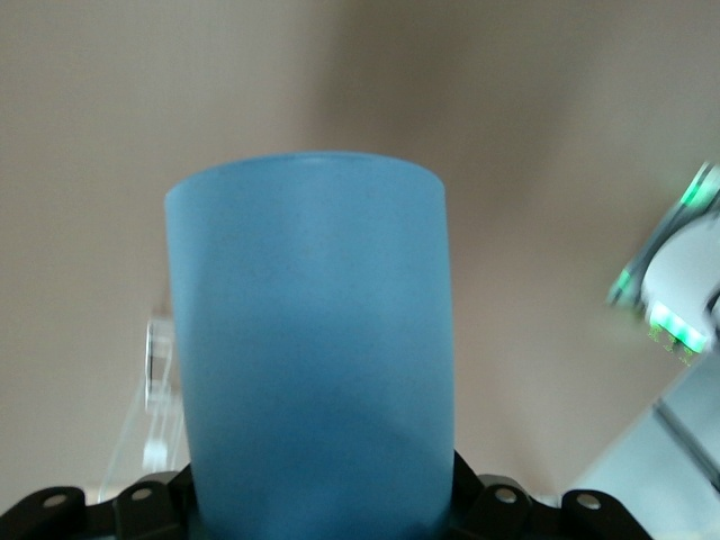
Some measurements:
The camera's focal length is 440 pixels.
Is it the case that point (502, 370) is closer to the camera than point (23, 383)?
no
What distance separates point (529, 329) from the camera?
60.3 cm
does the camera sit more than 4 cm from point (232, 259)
yes
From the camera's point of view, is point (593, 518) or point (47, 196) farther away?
point (47, 196)
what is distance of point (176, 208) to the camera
9.9 cm
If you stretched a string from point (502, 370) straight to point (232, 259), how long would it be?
61.9 cm
